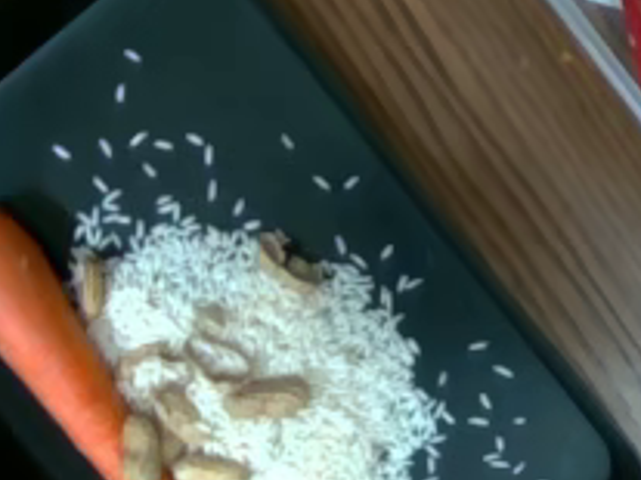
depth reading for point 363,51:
14.4 inches
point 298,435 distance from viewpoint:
14.2 inches
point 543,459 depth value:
13.8 inches
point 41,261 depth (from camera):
15.0 inches
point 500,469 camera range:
14.0 inches
